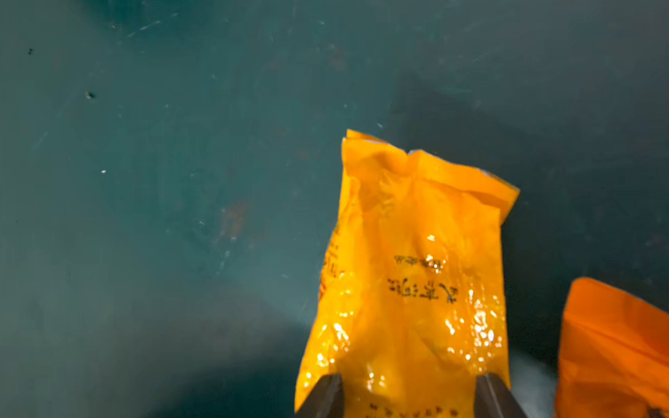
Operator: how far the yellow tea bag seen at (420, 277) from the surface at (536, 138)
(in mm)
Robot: Around 63 mm.
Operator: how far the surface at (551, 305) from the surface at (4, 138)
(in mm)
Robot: Around 341 mm.
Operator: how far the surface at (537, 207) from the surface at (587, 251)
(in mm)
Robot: Around 20 mm.
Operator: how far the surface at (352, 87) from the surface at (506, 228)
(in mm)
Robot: Around 80 mm.
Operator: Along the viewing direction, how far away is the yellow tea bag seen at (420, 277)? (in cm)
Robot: Roughly 8.7 cm from the viewpoint.
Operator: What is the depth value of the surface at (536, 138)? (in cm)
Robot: Roughly 10.5 cm.
